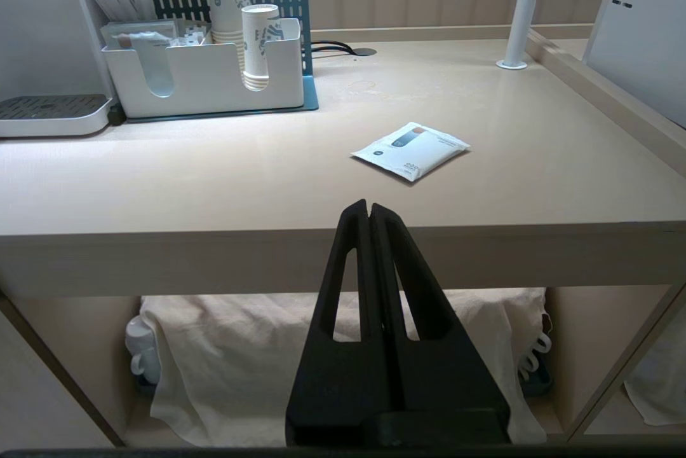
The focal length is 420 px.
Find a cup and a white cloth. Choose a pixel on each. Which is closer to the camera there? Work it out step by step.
Cup: pixel (258, 32), depth ≈ 58.5 cm
White cloth: pixel (229, 338), depth ≈ 73.6 cm
Compare the depths: 58.5 < 73.6
Closer: cup
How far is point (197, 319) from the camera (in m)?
0.740
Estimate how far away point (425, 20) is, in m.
0.940
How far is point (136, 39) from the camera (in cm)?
57.7
